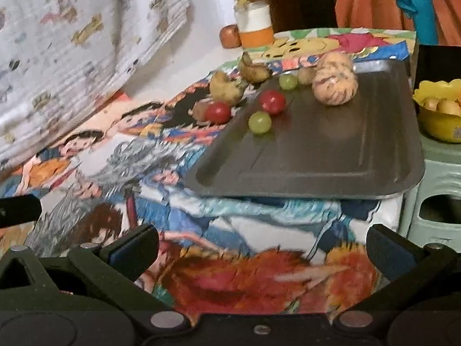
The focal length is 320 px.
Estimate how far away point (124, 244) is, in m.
0.095
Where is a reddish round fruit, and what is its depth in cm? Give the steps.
Pixel: (271, 100)
Endpoints: (267, 90), (279, 114)
Span in the image = √((279 - 267)² + (114 - 90)²) = 27 px
Real span ≈ 3.2 cm
Depth = focal length · real span / span in the image = 320 · 3.2 / 27 = 37.9 cm
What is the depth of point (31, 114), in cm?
39.3
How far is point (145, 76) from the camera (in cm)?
62.2
